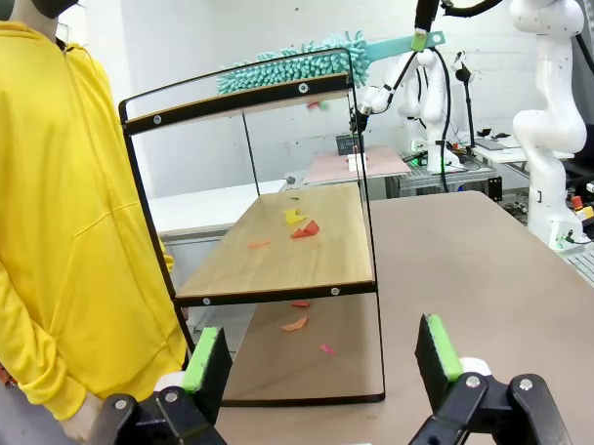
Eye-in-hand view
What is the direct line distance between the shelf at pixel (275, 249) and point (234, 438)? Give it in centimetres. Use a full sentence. The 3D distance between the shelf at pixel (275, 249) and point (234, 438) comes to 22.8 centimeters.
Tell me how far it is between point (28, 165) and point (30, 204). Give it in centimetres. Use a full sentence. Measured point to point, point (28, 165) and point (30, 204) are 5.3 centimeters apart.
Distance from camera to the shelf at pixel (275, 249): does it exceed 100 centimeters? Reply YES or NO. NO
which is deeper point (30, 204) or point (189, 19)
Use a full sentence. Seen from the camera, of point (30, 204) and point (189, 19) the further one is point (189, 19).
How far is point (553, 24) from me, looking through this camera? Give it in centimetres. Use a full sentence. In this image, the depth of point (553, 24) is roughly 58.9 centimeters.
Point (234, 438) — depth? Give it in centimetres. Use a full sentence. The distance between the camera and point (234, 438) comes out to 33.7 centimeters.
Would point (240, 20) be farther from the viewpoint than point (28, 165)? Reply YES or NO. YES
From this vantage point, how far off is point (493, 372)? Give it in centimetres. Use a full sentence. The camera is separated from point (493, 372) by 35.8 centimeters.
